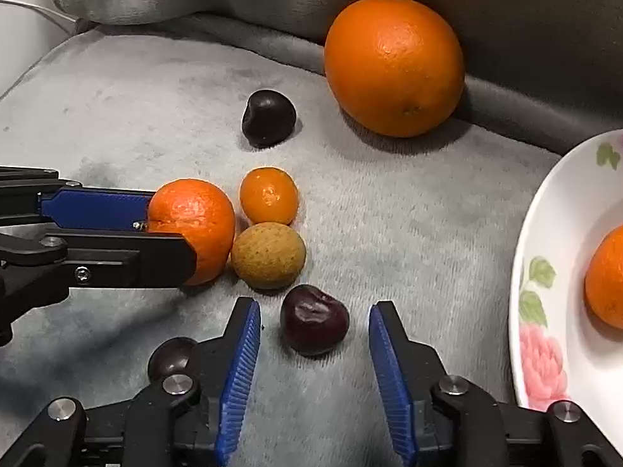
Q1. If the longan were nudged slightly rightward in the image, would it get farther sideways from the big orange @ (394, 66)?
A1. no

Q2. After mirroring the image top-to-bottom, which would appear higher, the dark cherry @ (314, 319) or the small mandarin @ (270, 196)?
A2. the dark cherry

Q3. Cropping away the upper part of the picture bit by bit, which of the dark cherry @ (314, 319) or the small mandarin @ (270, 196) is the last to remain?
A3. the dark cherry

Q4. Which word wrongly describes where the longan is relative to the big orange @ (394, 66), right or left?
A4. right

